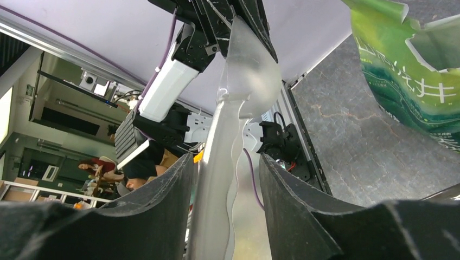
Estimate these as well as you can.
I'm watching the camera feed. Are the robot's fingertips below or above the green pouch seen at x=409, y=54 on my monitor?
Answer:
below
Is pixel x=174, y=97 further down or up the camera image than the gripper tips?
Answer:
up
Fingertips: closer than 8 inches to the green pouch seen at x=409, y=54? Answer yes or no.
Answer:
no
